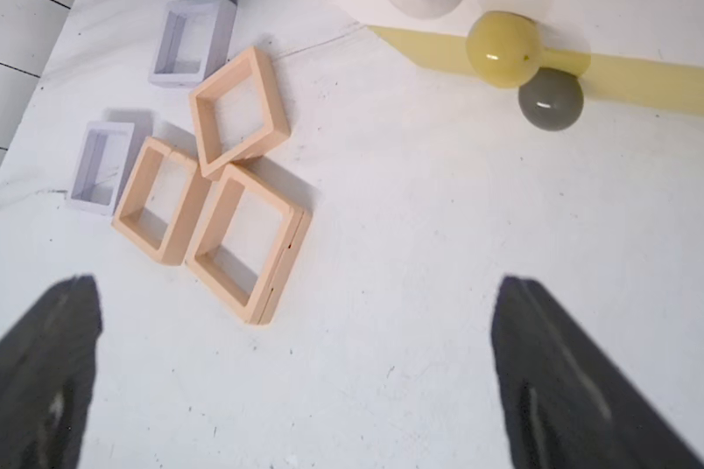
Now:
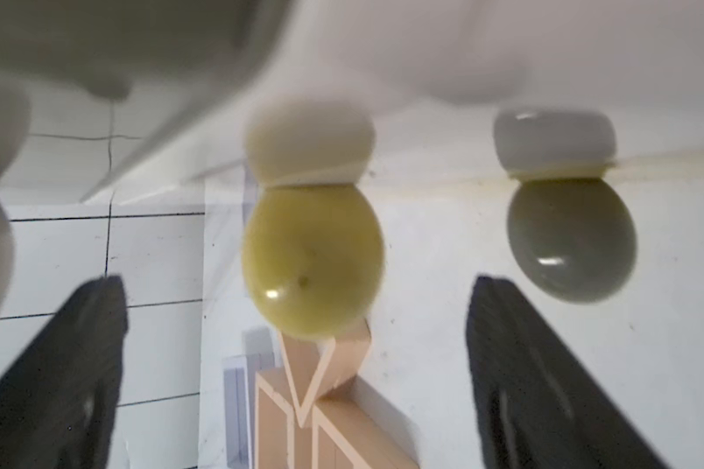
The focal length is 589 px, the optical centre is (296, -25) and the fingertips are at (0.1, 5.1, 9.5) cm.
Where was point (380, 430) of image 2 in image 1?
[279, 191]
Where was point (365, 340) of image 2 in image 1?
[286, 134]
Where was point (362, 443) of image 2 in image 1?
[271, 193]
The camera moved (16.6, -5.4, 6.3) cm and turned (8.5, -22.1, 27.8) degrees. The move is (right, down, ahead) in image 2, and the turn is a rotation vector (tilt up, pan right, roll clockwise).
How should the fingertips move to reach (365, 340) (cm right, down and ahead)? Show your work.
Same point in image 1: (286, 134)
Lens distortion: small
Without the rotation = (286, 134) rotated by (-8.5, 22.1, -27.8) degrees = (635, 175)
Shift in x = 635 - 365 = 270 px
Pixels from centre = 635 - 296 = 339 px
Depth = (focal length × move right - pixels from centre × move ahead) / shift = (589 × 16.6 - 339 × 6.3) / 270 = (9777.4 - 2135.7) / 270 = 7641.7 / 270 = 28.3 cm
Right of the camera ≈ 3.3 cm
Down from the camera ≈ 16.4 cm
Offset = (right, down, depth) - fingertips = (3.3, 16.4, 28.3) - (0.1, 5.1, 9.5) = (3.2, 11.3, 18.8) cm
Between the fingers? no
